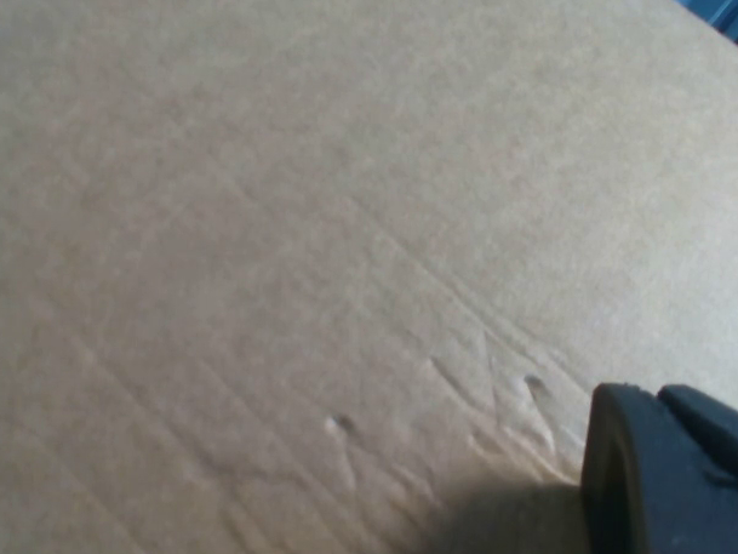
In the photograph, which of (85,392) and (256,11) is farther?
(256,11)

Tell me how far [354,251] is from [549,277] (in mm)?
41

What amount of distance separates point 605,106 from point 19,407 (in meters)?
0.151

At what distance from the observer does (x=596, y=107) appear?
187 millimetres

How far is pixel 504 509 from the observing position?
11.7 centimetres

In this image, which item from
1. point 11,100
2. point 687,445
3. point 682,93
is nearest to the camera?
point 687,445

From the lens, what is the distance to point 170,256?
12.5cm

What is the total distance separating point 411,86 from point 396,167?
0.088ft

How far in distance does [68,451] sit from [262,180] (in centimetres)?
6.1

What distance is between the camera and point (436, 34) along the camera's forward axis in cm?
18.4

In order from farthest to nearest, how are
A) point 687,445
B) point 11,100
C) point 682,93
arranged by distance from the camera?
1. point 682,93
2. point 11,100
3. point 687,445

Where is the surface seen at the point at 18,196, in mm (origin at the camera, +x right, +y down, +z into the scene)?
(-58, -13, 123)

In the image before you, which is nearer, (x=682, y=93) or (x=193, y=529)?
(x=193, y=529)

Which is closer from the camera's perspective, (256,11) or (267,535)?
(267,535)

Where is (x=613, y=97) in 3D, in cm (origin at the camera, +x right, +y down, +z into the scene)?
(6.3, -4.6, 19.1)

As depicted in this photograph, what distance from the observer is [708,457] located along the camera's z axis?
0.091 meters

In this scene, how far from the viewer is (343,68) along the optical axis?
16.6 cm

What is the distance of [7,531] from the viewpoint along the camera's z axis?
0.310ft

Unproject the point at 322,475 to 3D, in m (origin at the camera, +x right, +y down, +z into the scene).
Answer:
(-0.007, 0.030, 0.111)

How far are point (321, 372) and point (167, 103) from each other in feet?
0.207

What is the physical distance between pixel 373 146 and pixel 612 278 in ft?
0.187

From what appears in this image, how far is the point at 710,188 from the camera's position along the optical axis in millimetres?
182

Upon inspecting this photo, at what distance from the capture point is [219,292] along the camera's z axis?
124 mm
